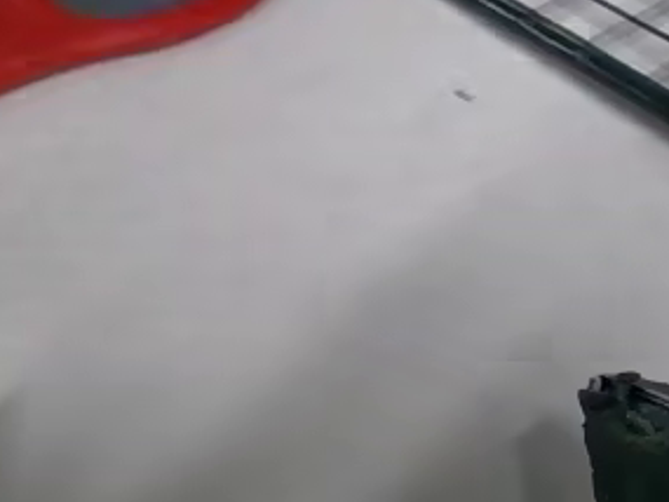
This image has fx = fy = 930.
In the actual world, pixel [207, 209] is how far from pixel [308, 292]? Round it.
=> 2 centimetres
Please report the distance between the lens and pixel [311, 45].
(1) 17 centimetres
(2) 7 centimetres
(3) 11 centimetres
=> (1)
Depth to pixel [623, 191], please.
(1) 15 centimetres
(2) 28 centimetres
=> (1)
